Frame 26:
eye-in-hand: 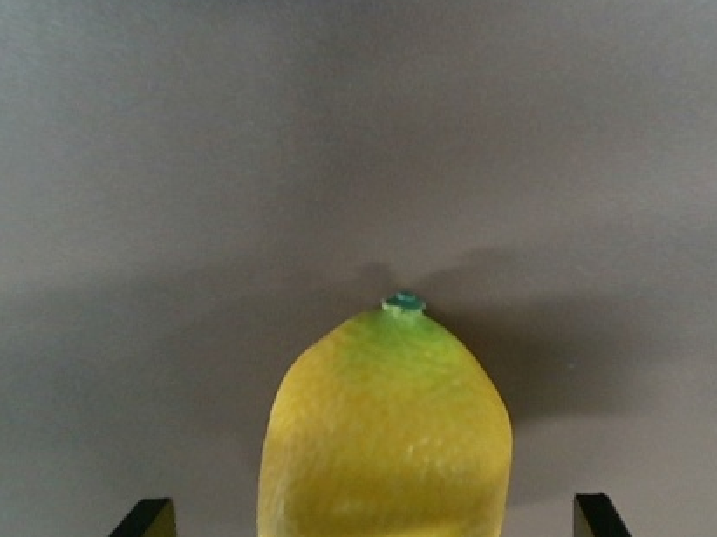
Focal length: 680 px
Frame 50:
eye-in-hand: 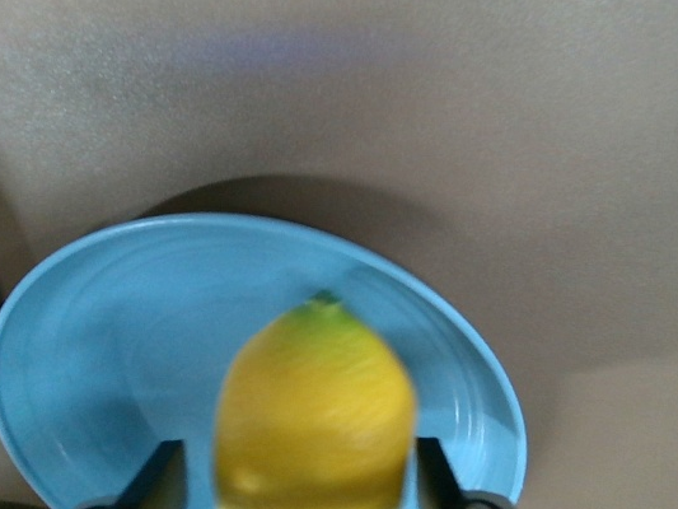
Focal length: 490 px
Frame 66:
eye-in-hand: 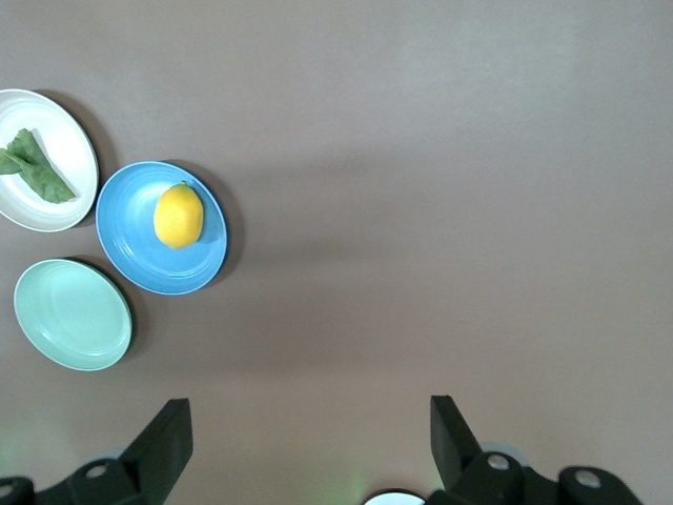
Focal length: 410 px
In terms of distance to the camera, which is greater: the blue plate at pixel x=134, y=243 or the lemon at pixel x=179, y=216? blue plate
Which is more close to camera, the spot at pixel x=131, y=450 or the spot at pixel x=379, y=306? spot at pixel x=131, y=450
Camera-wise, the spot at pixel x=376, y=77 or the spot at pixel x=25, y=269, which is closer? spot at pixel x=376, y=77
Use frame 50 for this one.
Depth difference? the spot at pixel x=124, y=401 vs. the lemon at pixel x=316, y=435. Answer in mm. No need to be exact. 74
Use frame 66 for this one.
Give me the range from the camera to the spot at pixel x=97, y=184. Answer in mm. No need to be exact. 586
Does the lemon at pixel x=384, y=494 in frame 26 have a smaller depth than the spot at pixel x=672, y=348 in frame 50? Yes
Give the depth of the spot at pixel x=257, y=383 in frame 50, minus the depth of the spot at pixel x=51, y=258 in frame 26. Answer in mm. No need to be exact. -53
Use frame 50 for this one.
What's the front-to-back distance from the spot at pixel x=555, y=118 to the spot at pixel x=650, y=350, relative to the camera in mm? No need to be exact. 30
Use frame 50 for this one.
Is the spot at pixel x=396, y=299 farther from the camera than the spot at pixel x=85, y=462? No
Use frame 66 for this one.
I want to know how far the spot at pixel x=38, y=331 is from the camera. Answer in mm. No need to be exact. 677
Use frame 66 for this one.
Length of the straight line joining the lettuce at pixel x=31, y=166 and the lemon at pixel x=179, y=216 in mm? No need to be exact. 250
